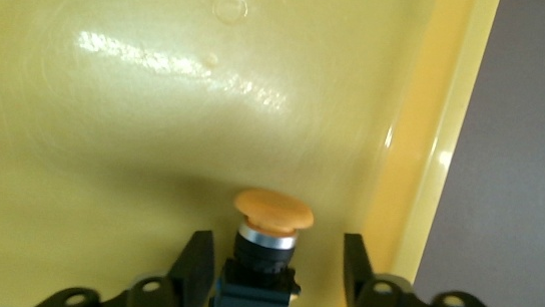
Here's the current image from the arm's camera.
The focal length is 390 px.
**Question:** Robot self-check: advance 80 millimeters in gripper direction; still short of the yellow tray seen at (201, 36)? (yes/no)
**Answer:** No.

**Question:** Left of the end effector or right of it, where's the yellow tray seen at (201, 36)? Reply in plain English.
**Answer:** With the gripper as reference, the yellow tray seen at (201, 36) sits to the left.

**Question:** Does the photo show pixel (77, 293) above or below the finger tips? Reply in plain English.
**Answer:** In the photo, pixel (77, 293) is below the finger tips.

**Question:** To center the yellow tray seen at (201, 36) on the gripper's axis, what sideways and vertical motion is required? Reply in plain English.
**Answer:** The alignment correction needed for the yellow tray seen at (201, 36) in the gripper's own frame is 42 millimeters to the left and 94 millimeters up.

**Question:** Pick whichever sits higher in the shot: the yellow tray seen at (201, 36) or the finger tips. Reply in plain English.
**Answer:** In the shot, the yellow tray seen at (201, 36) appears higher than the finger tips.

